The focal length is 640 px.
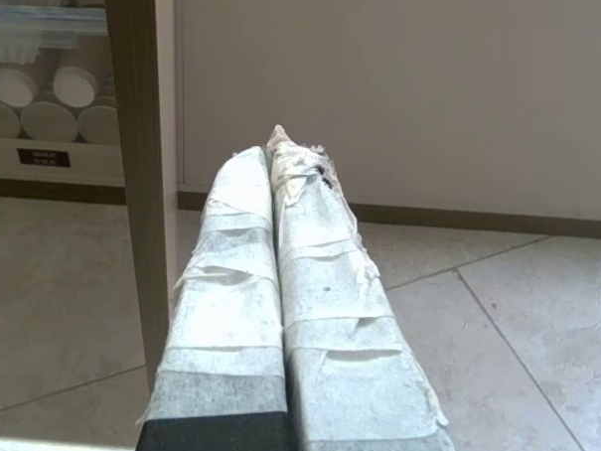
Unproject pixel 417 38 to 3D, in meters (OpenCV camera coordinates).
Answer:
(0.127, -0.208, 0.721)

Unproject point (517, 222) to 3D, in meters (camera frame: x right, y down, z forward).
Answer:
(0.313, -0.006, 0.985)

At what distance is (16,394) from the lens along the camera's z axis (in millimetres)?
738

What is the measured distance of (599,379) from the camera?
0.870 m

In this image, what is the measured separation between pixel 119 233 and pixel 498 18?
1.851 feet

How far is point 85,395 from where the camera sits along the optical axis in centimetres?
75.2

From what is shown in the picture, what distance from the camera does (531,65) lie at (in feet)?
2.484

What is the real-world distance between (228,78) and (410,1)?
22.2 centimetres

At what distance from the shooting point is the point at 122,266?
871mm

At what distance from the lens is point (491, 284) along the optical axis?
3.080 ft

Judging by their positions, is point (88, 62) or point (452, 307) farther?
point (452, 307)

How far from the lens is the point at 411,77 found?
0.764 meters

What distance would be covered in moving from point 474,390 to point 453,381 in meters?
0.026

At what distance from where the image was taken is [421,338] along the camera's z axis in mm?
872

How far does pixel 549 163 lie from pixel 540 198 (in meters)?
0.071

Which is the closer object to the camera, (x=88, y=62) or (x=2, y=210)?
(x=88, y=62)

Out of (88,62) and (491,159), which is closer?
(88,62)
